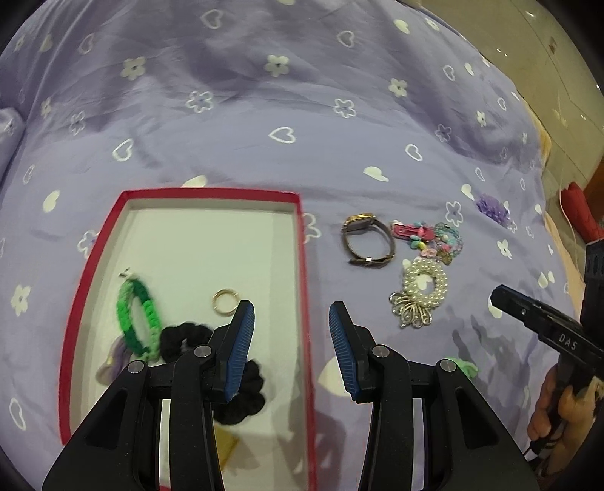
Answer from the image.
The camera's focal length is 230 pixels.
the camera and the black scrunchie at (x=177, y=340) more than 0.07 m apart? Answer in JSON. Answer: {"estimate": true}
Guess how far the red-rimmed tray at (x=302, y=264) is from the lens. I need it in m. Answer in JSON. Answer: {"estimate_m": 0.20}
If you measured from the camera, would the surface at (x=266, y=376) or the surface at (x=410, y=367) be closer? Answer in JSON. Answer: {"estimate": "surface at (x=410, y=367)"}
